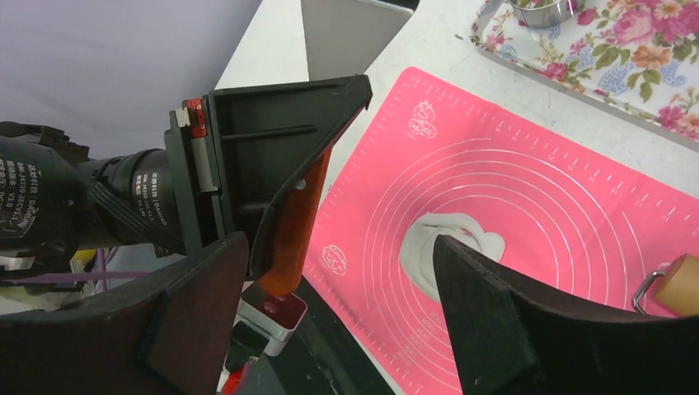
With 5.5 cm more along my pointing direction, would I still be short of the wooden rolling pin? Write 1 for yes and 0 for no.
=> 0
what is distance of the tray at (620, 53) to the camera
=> 30.7 cm
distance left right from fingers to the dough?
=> right 11.3 cm
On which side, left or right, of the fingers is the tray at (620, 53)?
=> right
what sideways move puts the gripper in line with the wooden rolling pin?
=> right 22.6 cm
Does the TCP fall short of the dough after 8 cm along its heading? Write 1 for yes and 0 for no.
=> 1
